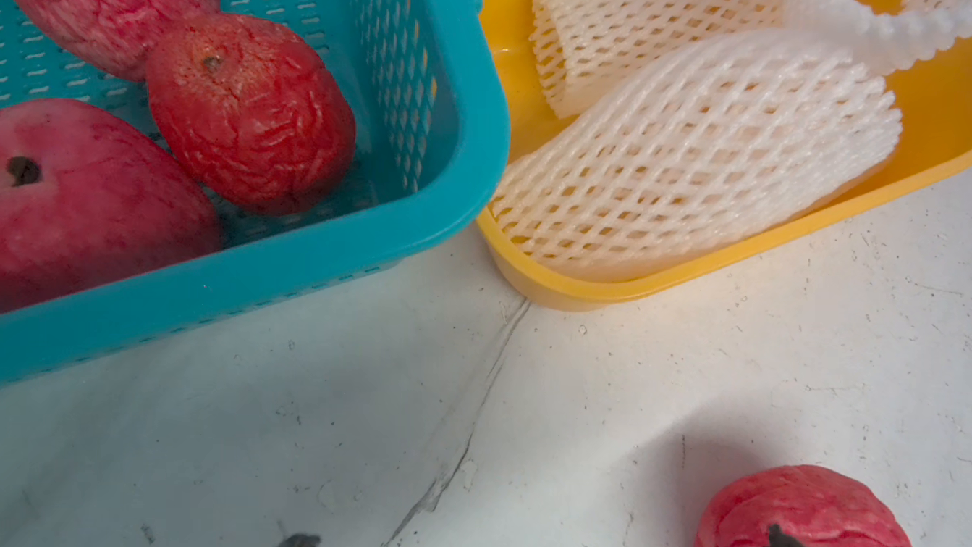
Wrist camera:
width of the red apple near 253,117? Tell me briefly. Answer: Around 6.0 cm, I'd say.
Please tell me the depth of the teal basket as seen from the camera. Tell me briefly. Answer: 18.2 cm, roughly.
